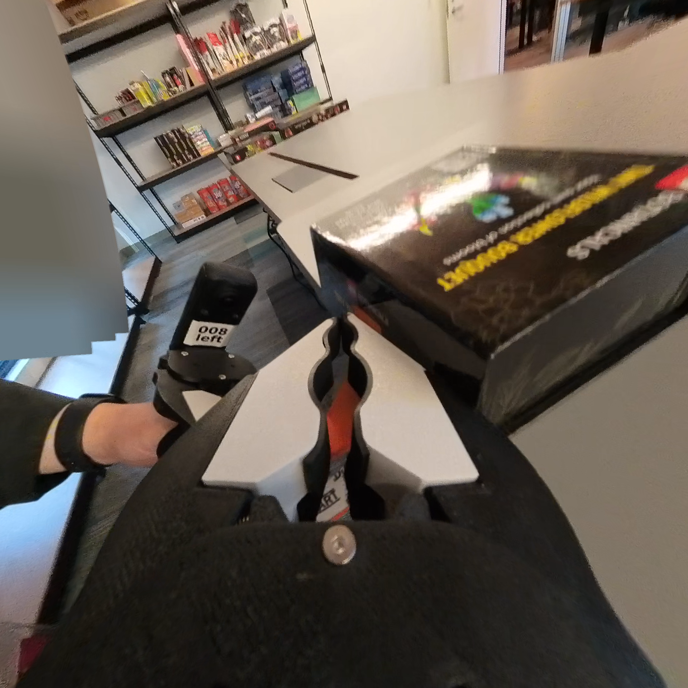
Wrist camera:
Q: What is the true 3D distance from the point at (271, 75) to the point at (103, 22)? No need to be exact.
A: 1.5 meters
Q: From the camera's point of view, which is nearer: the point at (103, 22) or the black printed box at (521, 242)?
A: the black printed box at (521, 242)
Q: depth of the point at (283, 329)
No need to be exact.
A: 1.5 meters
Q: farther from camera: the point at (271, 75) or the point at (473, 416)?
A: the point at (271, 75)
